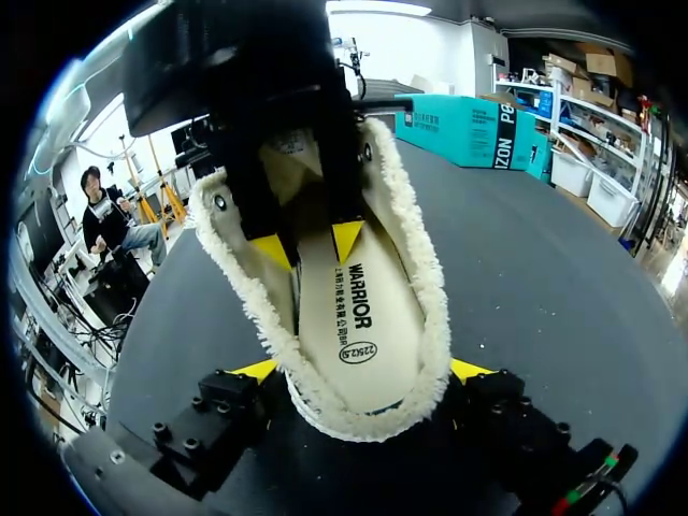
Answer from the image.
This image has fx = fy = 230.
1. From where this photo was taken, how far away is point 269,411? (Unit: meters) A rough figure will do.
0.07 m
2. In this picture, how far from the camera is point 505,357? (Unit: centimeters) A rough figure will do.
11 cm
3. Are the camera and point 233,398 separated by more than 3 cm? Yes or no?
Yes
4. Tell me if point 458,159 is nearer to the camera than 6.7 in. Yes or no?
No
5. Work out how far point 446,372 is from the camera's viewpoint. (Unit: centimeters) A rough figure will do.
7 cm
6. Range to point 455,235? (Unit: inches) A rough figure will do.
8 in
